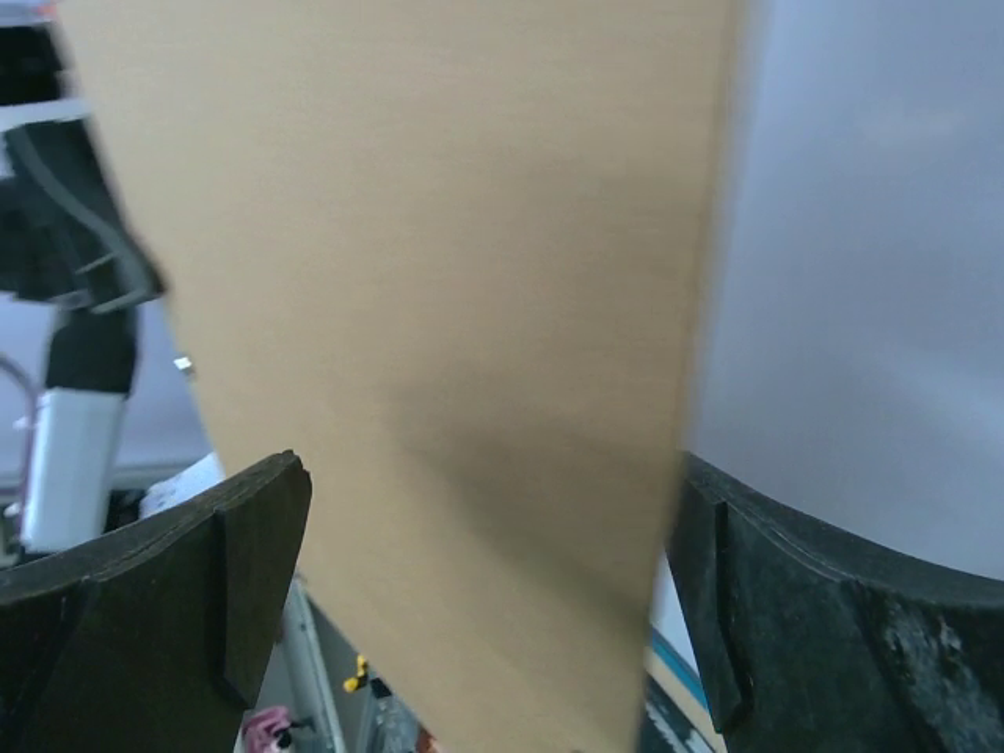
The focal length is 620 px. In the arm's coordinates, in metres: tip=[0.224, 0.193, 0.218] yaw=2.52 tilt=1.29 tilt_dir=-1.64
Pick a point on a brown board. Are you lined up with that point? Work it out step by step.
Brown board: pixel (468, 400)
Going straight down, the gripper lands at: (936, 444)
Offset right in the image ≈ 0.010 m, ignoring height (the point only appears left of the landing spot because of the viewpoint)
Offset up in the image ≈ 0.014 m
Image right, in the arm's axes = (cos(yaw), sin(yaw)) = (cos(2.52), sin(2.52)) = (-0.813, 0.582)
Image up, in the arm's axes = (-sin(yaw), cos(yaw)) = (-0.582, -0.813)
Move = offset right · image right + offset up · image up = 0.010 · (-0.813, 0.582) + 0.014 · (-0.582, -0.813) = (-0.016, -0.006) m
Target = tip + move = (0.224, 0.193) + (-0.016, -0.006) = (0.208, 0.187) m
Distance to move = √((-0.016)² + (-0.006)²) = 0.017 m
Lined up (within 0.02 m)? 0.017 < 0.02, so yes
